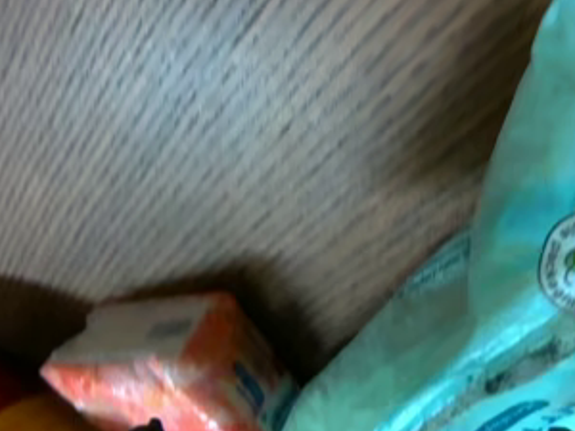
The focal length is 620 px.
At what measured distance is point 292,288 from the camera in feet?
0.475

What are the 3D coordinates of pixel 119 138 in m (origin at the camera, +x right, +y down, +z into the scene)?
(-0.035, -0.016, 0.138)

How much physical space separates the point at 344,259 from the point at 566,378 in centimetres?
6.0

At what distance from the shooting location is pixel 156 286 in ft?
0.534

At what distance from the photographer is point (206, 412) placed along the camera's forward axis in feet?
0.454

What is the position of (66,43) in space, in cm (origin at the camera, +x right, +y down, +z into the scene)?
(-4.3, -3.4, 12.9)

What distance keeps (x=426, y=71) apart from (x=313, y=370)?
8.7 centimetres

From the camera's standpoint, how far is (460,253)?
0.346 ft

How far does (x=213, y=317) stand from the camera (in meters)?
0.142

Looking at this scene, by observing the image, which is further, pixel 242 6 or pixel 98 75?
pixel 98 75

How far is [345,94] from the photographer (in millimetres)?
112

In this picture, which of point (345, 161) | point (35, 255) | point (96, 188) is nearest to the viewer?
point (345, 161)

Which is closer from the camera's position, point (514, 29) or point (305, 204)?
point (514, 29)

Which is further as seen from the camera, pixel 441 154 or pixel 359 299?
pixel 359 299

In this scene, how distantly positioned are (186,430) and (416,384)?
0.228 ft

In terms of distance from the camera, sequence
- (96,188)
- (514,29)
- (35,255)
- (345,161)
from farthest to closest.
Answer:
(35,255)
(96,188)
(345,161)
(514,29)

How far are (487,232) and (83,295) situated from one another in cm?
12.6

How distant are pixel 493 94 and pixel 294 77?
0.117ft

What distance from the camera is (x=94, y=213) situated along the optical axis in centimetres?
15.5

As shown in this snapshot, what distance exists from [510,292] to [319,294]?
6.8 centimetres

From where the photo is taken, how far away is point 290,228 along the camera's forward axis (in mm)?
135

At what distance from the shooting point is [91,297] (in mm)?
176

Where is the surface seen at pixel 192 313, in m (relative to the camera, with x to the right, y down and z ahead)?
(-0.021, 0.022, 0.144)
